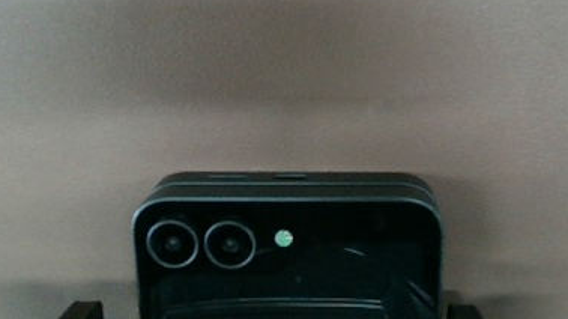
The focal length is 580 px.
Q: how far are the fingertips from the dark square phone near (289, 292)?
36 mm.
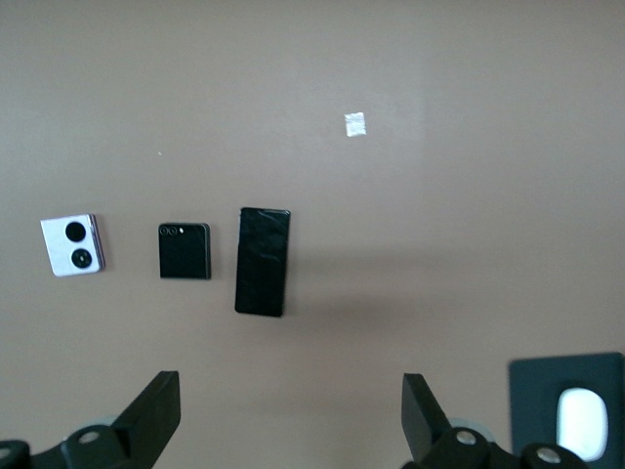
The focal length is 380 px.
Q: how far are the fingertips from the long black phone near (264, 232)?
388 mm.
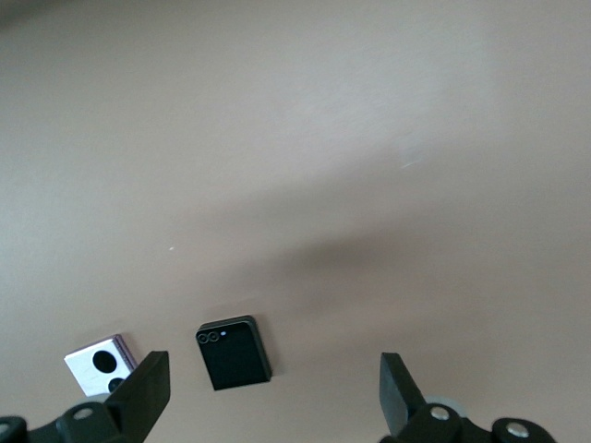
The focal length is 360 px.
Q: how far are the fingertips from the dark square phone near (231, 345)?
270 mm.
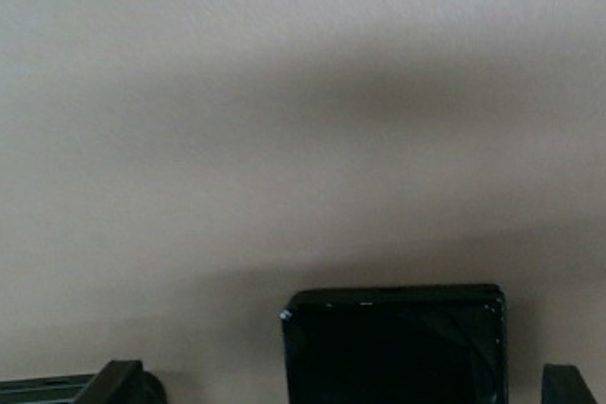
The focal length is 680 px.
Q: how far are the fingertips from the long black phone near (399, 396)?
55 mm.
